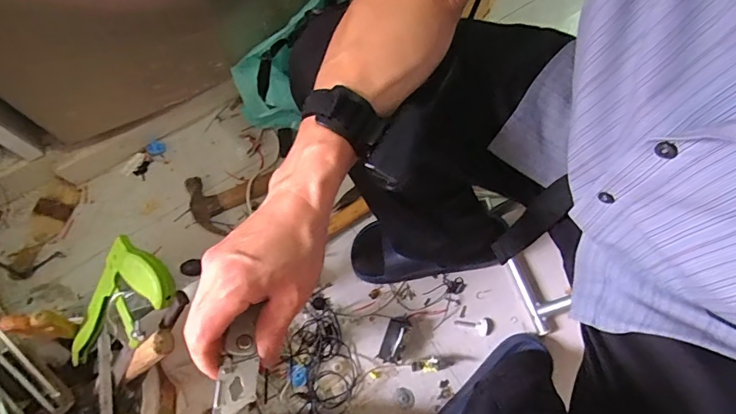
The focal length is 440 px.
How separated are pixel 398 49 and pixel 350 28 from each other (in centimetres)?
4.4

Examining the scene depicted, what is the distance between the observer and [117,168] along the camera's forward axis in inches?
33.02

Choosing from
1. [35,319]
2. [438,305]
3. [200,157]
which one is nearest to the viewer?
[35,319]

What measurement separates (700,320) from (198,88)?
30.19 inches

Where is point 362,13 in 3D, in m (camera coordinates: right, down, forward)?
(-0.004, -0.157, 0.359)

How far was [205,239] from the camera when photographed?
31.71 inches

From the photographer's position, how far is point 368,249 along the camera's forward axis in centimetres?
76.5

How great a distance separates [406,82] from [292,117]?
0.52 m

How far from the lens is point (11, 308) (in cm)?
75.6

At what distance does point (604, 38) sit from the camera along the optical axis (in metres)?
0.27

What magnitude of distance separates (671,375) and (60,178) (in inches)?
37.18

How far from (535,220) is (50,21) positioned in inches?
24.19

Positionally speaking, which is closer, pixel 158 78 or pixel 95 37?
pixel 95 37

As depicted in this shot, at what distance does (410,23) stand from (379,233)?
0.45 meters

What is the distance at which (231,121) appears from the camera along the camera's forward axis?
34.61 inches

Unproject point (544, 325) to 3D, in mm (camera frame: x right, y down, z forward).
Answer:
(298, 199, 747)

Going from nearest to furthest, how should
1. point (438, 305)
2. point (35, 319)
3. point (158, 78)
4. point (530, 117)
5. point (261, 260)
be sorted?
point (261, 260) → point (530, 117) → point (35, 319) → point (158, 78) → point (438, 305)

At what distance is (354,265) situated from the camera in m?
0.78

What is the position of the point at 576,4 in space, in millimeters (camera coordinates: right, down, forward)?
(342, -333, 728)

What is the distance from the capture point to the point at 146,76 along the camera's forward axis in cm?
68.2

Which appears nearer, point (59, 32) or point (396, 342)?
point (59, 32)

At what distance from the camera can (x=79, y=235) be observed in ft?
2.61

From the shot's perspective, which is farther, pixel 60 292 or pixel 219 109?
pixel 219 109
